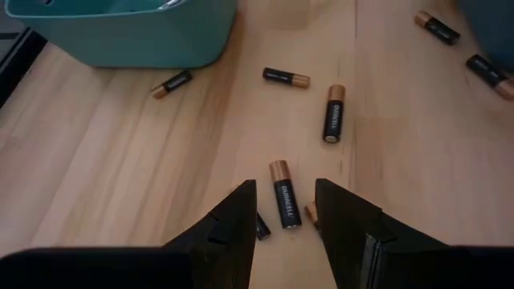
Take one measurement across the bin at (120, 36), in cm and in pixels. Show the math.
True size ≈ 17.8 cm
Edges: (39, 34), (229, 34)
Apparent size = 229 - 39 = 190 px
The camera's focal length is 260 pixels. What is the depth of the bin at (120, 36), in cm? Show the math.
Distance from the camera = focal length × true size / apparent size = 260 × 17.8 / 190 = 24.4 cm
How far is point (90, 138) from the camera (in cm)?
25.2
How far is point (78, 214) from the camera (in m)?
0.217
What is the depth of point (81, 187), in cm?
22.9
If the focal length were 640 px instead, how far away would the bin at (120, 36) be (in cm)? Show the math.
Distance from the camera = focal length × true size / apparent size = 640 × 17.8 / 190 = 60.0 cm
